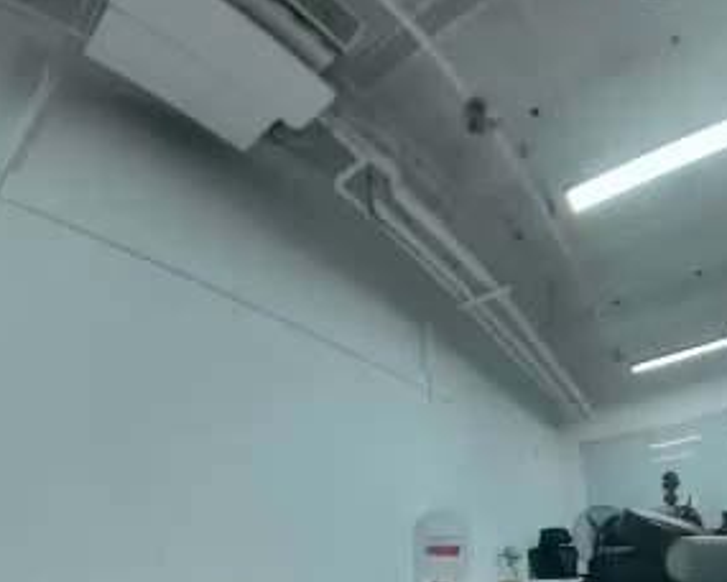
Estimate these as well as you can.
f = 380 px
- Say the depth of point (330, 573). Report lengths in centimetres. Leave out the unit.
= 136
- From this vantage point, how far off is point (200, 417) in centimetres? Leave out the unit.
= 126
- Is it point (24, 159) or point (302, 190) that's farther from the camera?
= point (302, 190)
